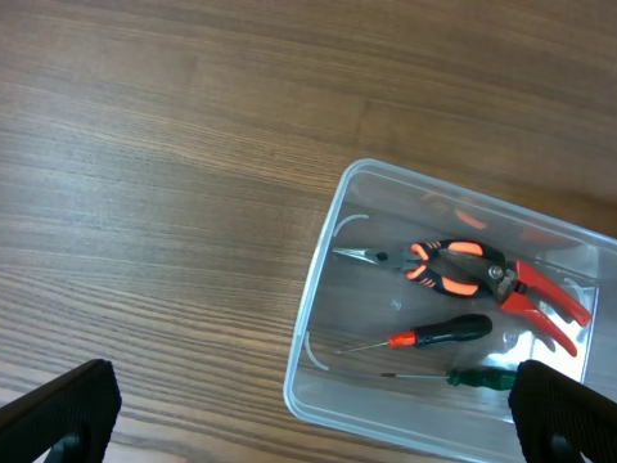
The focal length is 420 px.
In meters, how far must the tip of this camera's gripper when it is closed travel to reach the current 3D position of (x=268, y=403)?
0.292

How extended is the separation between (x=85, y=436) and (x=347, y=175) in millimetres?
239

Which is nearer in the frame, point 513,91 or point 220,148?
point 220,148

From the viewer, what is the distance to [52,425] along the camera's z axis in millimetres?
74

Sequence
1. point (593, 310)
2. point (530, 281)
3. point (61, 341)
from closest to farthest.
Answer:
point (61, 341), point (530, 281), point (593, 310)

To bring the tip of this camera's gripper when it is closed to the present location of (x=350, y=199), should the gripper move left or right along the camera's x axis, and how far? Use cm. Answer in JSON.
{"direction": "right", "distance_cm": 3.8}

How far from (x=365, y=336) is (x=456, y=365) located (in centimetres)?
9.3

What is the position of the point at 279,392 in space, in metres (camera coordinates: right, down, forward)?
(-0.025, 0.141, 0.364)

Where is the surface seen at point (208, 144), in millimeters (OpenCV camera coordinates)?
(-90, -78, 379)

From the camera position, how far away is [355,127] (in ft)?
1.312

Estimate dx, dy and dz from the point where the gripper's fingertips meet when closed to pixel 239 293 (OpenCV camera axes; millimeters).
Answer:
(-62, 21, 273)

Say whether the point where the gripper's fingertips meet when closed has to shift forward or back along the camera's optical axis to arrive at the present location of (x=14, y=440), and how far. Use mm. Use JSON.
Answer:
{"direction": "back", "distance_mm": 30}

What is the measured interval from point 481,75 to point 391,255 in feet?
0.696

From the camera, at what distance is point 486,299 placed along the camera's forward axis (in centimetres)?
39.7

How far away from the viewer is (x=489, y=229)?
1.210 ft

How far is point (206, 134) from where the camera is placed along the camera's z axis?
380 mm

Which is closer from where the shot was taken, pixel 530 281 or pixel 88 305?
pixel 88 305

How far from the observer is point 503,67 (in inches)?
16.86

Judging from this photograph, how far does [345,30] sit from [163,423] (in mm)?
396

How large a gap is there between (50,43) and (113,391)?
0.388m

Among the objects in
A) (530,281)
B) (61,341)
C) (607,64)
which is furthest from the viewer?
(607,64)

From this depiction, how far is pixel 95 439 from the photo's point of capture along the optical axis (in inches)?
3.45

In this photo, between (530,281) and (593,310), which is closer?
(530,281)

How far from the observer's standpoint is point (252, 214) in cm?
37.7

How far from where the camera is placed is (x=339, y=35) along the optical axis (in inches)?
16.08

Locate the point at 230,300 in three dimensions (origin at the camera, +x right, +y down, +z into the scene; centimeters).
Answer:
(-6.8, 6.0, 36.7)

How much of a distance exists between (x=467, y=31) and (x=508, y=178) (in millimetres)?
159
